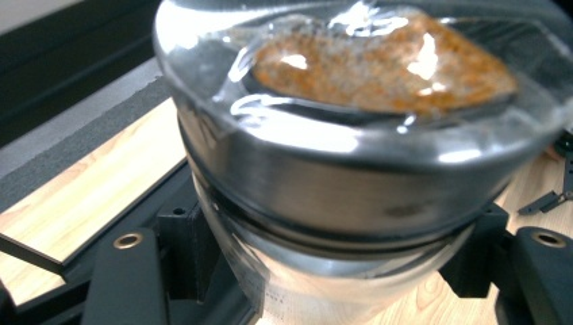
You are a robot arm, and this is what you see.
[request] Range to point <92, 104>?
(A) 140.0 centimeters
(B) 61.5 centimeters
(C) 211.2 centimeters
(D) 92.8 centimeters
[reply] (A) 140.0 centimeters
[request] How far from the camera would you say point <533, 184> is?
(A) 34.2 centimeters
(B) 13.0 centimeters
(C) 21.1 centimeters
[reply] (A) 34.2 centimeters
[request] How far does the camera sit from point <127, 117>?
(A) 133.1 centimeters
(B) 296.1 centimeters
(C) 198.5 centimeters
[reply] (A) 133.1 centimeters
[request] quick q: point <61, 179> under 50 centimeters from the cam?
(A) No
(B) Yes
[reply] (B) Yes
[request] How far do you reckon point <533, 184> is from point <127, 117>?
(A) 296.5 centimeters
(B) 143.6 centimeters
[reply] (B) 143.6 centimeters
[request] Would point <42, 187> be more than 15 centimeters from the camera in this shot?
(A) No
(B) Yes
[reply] (B) Yes
